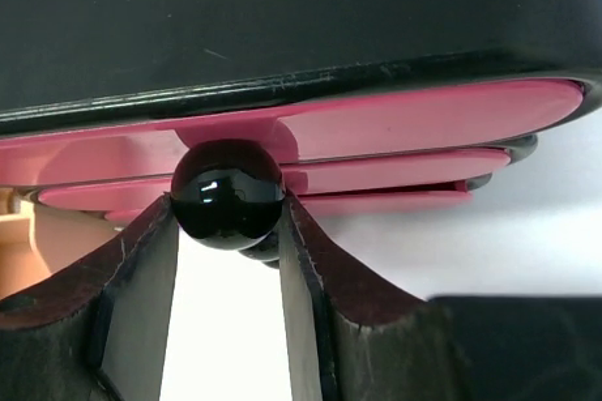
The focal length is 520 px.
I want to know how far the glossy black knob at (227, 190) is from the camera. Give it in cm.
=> 13.1cm
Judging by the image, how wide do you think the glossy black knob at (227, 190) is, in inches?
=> 1.2in
